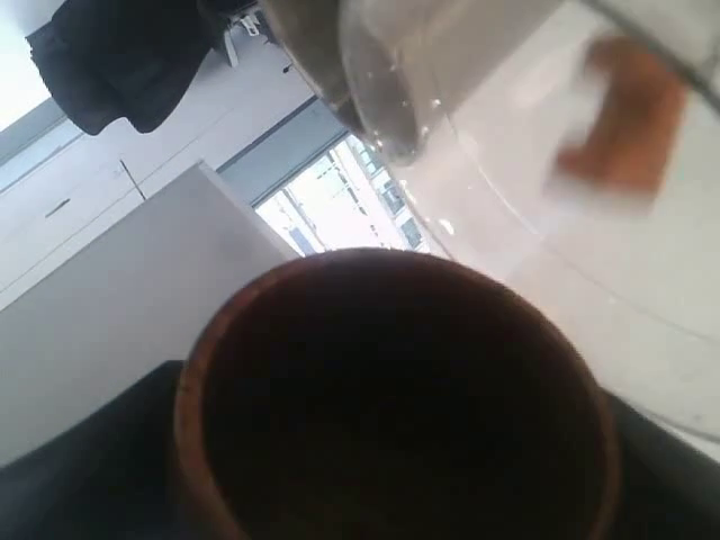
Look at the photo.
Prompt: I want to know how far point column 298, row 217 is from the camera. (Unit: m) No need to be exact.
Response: ~2.43 m

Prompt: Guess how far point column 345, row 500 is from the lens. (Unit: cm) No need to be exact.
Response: ~12 cm

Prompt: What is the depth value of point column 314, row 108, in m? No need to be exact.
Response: ~2.16 m

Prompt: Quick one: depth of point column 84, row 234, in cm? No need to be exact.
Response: ~213 cm

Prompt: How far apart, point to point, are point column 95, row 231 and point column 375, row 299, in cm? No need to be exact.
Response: ~224 cm

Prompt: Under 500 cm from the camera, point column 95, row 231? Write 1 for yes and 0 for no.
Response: 1

